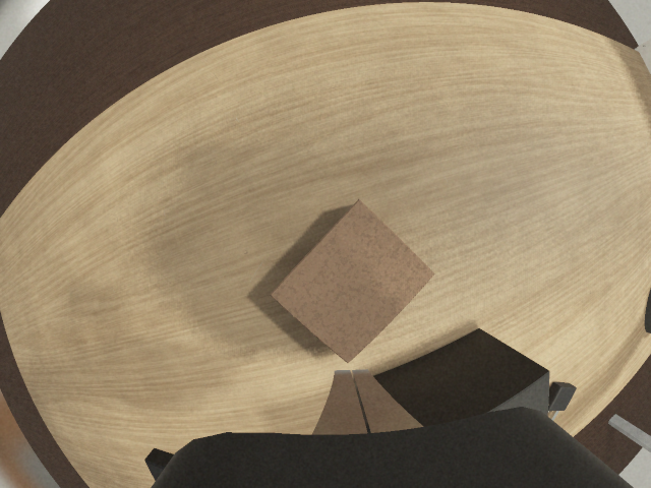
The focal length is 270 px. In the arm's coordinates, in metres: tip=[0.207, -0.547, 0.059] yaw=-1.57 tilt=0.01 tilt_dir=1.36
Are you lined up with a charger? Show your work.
Charger: at (559, 397)
Where the gripper would land: (345, 339)
Offset right in the picture ~ 0.217 m
Offset up in the picture ~ -0.093 m
Picture right, in the arm's axes = (cos(yaw), sin(yaw)) = (cos(-1.57), sin(-1.57)) = (0.001, -1.000)
Picture up, in the arm's axes = (-sin(yaw), cos(yaw)) = (1.000, 0.001)
Move = offset right * picture right + offset up * picture up = 0.217 * (0.001, -1.000) + (-0.093) * (1.000, 0.001) = (-0.093, -0.217) m
Goal = tip + move = (0.207, -0.547) + (-0.093, -0.217) = (0.114, -0.764) m
Length of the move = sqrt((-0.093)**2 + (-0.217)**2) = 0.236 m
Lined up (within 0.02 m)? 0.236 >= 0.02, so no
